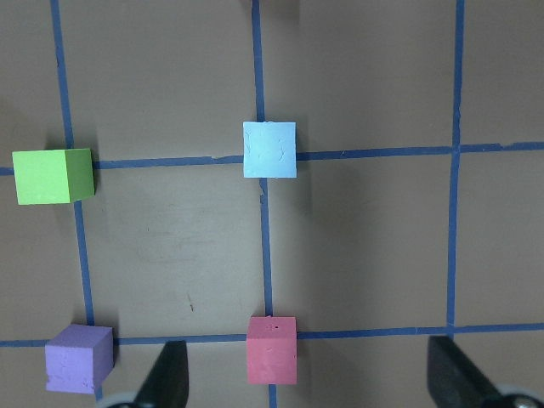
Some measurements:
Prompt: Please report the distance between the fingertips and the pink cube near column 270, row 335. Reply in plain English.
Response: 346 mm away.

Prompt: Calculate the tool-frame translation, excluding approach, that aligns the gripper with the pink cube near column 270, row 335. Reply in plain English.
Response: Move 17 mm to the left and 139 mm down.

